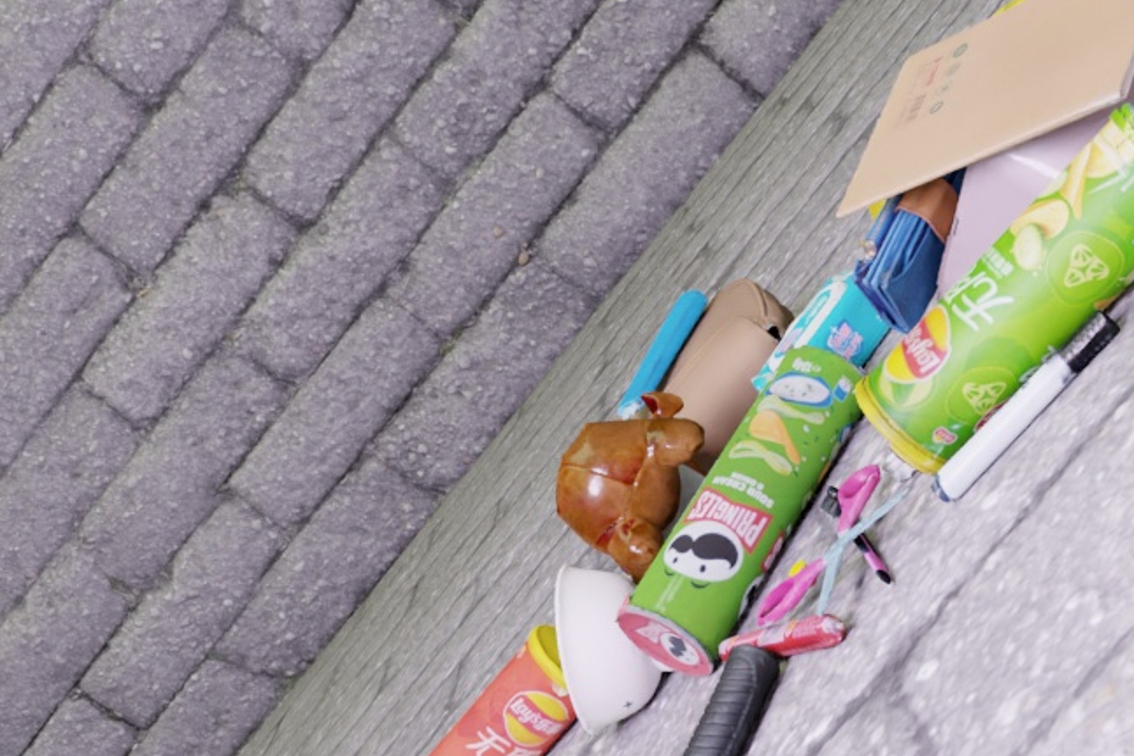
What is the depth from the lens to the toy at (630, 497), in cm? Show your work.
Edges: (671, 393), (598, 551)
Real span across the line of sight: about 12.7 cm
Span in pixels = sqrt((671 - 598)^2 + (551 - 393)^2) = 174 px
Focal length: about 1610 px
Depth = focal length * real span / span in pixels = 1610 * 12.7 / 174 = 117.5 cm
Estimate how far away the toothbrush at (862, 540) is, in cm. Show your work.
Edges: (856, 485), (884, 583)
Real span across the line of sight: about 6.1 cm
Span in pixels = sqrt((884 - 856)^2 + (583 - 485)^2) = 102 px
Depth = focal length * real span / span in pixels = 1610 * 6.1 / 102 = 96.3 cm
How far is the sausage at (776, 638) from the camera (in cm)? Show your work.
Edges: (719, 652), (849, 625)
Real span across the line of sight: about 7.7 cm
Span in pixels = sqrt((849 - 719)^2 + (652 - 625)^2) = 133 px
Depth = focal length * real span / span in pixels = 1610 * 7.7 / 133 = 93.2 cm
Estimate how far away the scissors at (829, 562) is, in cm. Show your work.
Edges: (882, 463), (768, 628)
Real span across the line of sight: about 11.4 cm
Span in pixels = sqrt((882 - 768)^2 + (628 - 463)^2) = 201 px
Depth = focal length * real span / span in pixels = 1610 * 11.4 / 201 = 91.3 cm
